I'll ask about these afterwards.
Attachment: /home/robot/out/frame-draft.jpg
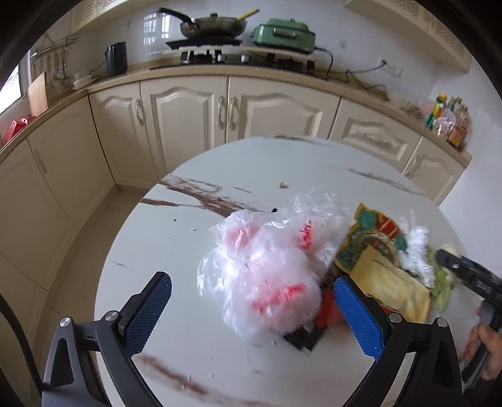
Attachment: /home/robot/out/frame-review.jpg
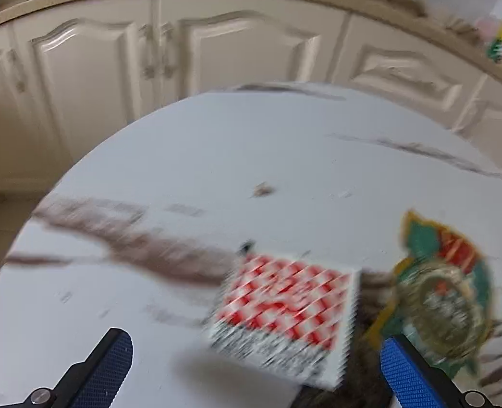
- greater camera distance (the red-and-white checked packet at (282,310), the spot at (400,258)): the spot at (400,258)
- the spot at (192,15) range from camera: 0.573 meters
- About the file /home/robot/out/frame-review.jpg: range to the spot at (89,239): 0.194 meters
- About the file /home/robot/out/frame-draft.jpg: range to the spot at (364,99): 0.552 meters
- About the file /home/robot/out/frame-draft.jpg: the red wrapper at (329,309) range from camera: 0.163 meters
